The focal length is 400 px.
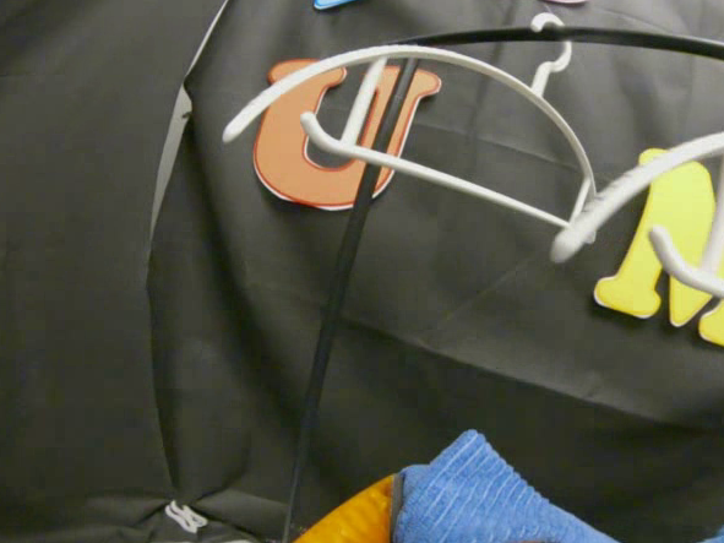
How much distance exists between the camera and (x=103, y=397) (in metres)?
0.637

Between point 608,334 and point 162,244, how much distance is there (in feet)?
2.619

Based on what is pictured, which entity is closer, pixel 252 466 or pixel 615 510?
pixel 615 510

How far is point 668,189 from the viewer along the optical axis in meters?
0.422

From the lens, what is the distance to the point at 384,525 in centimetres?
8.9

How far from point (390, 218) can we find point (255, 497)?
34.16 inches

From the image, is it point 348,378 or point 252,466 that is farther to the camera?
point 252,466

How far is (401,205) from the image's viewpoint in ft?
1.874

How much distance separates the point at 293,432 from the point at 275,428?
51mm

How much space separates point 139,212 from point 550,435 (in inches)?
32.16

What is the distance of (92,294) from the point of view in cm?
58.5

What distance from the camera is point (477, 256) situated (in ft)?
1.780

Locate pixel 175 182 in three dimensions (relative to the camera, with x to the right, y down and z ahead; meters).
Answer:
(-0.362, -0.200, 0.679)

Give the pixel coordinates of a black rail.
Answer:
(712,48)

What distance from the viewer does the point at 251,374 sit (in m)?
0.727

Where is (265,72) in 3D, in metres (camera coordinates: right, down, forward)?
(-0.186, -0.408, 0.610)

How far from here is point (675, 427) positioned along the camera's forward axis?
1.400 ft

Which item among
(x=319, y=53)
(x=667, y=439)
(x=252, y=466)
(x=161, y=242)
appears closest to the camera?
(x=667, y=439)

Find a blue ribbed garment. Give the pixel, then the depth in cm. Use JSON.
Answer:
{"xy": [491, 509], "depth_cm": 8.8}
